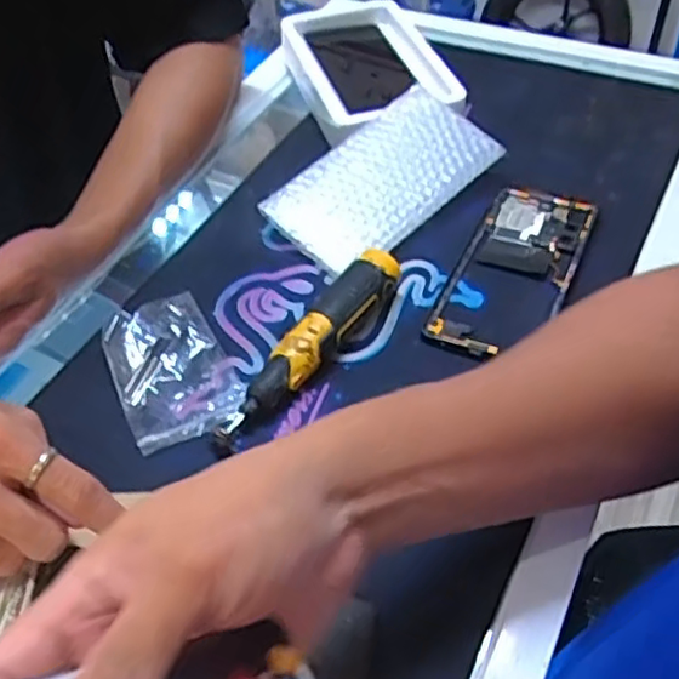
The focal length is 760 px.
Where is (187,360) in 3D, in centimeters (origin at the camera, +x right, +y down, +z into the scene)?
(-9.4, 1.3, 46.6)

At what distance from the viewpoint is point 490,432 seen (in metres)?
0.303

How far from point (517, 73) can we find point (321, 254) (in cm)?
30.6

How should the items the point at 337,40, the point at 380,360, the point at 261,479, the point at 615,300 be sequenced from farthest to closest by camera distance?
the point at 337,40
the point at 380,360
the point at 615,300
the point at 261,479

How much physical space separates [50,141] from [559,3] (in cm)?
211.4

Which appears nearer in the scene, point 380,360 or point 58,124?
point 380,360

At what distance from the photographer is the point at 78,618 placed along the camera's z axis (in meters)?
0.238

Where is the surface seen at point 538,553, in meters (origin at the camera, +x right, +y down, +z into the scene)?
(0.101, 0.109, 0.379)

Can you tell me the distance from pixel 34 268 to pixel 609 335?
0.316 m

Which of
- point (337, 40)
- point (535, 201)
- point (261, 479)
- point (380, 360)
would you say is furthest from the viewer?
point (337, 40)

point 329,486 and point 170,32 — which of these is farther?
point 170,32

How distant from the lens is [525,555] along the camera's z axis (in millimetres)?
379

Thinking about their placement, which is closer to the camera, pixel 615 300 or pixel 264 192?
pixel 615 300

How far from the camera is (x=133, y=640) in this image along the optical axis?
21.2 centimetres

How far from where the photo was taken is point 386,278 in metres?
0.475

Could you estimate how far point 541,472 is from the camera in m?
0.313

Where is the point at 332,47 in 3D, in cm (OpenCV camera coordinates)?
(-0.6, -25.6, 68.2)

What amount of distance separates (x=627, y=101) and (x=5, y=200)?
50.9cm

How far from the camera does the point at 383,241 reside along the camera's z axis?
51.7 centimetres

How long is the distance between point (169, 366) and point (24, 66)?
27.2cm

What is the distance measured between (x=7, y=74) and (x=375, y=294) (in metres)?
0.324

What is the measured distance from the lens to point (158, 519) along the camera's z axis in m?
0.247

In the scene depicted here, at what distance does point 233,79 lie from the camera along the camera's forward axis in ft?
2.041
